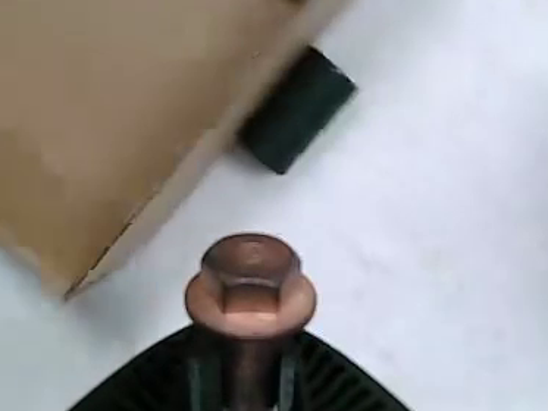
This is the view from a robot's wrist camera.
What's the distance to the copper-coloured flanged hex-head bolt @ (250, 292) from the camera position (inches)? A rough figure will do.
5 inches

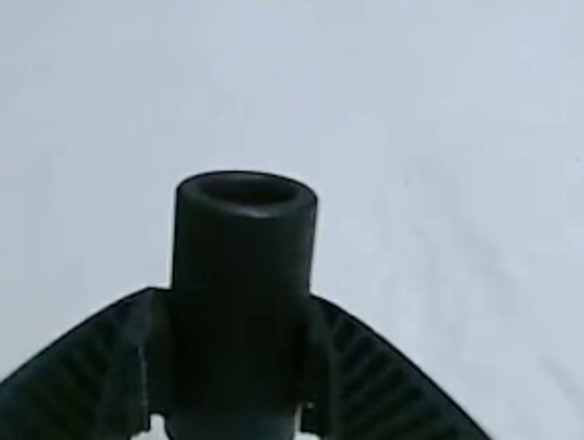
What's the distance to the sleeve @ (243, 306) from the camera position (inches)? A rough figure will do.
5 inches

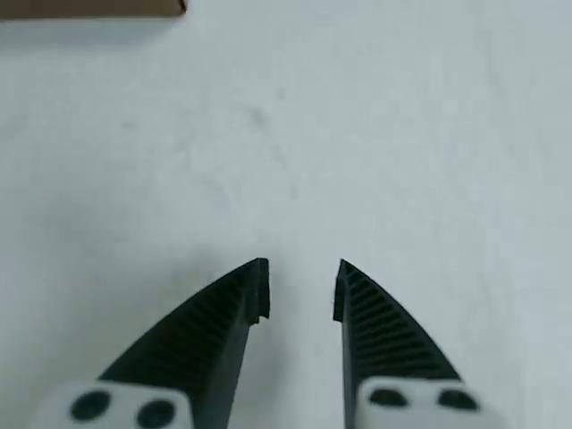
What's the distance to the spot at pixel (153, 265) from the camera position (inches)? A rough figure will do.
7 inches

